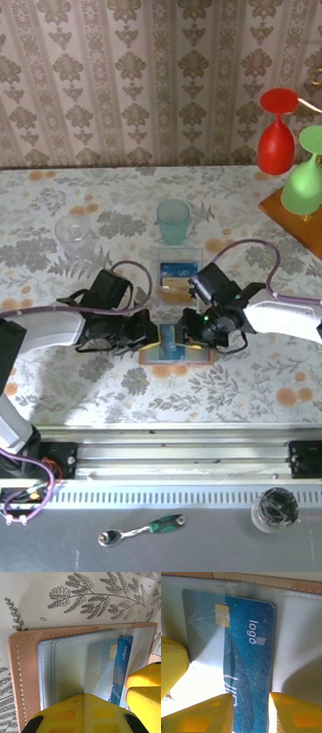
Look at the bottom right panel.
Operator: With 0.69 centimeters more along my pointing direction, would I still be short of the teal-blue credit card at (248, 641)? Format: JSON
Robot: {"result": true}
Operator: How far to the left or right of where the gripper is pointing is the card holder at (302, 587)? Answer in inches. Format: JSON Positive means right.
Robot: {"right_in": 0.8}
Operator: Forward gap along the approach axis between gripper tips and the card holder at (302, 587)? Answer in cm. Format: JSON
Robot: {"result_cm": 0.9}
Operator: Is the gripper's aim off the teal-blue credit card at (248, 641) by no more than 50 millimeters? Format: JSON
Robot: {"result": true}
